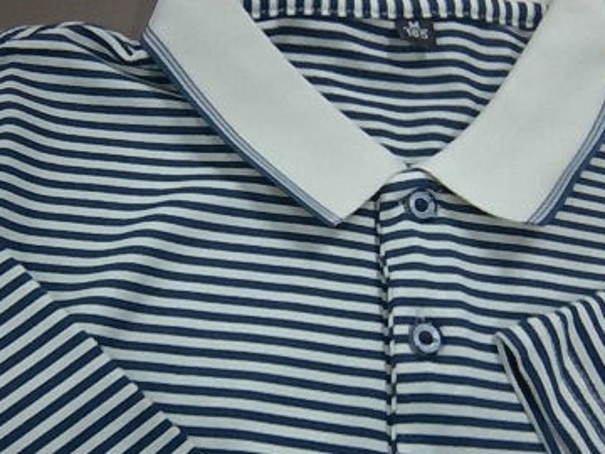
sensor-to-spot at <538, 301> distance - 28 centimeters
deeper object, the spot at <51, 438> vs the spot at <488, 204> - The spot at <488, 204>
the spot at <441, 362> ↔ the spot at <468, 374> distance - 1 centimeter
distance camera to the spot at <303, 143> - 28 centimeters
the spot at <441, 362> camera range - 25 centimeters
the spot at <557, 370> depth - 27 centimeters
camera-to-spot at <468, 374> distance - 26 centimeters
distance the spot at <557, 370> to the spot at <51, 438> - 16 centimeters
